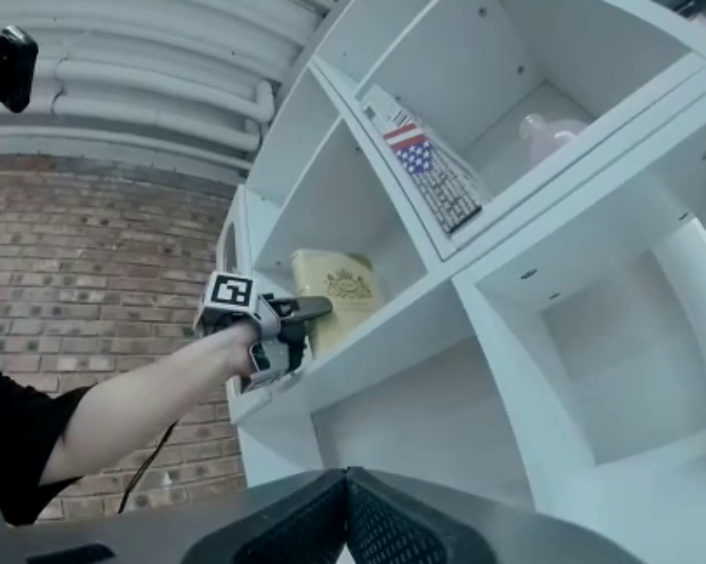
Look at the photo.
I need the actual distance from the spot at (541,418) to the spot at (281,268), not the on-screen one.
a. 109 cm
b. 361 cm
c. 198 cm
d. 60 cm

d. 60 cm

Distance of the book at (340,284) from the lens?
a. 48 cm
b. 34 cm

a. 48 cm

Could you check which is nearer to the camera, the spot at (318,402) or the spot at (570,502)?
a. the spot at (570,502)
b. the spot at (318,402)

a. the spot at (570,502)

